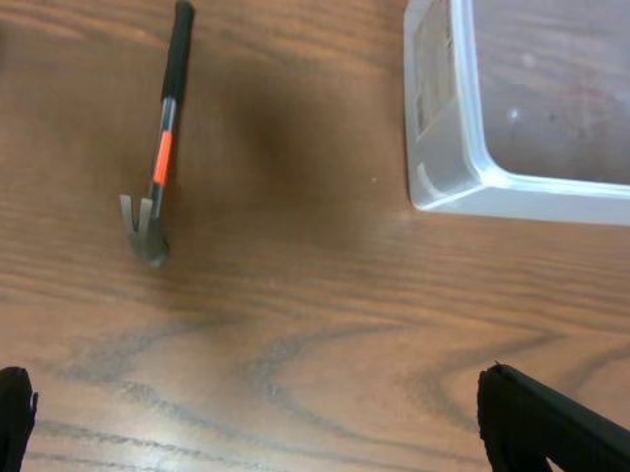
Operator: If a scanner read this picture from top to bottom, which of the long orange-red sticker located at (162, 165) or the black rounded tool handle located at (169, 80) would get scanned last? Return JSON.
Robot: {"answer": "the long orange-red sticker"}
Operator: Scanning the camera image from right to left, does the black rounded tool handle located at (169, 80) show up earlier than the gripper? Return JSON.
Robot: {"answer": "no"}
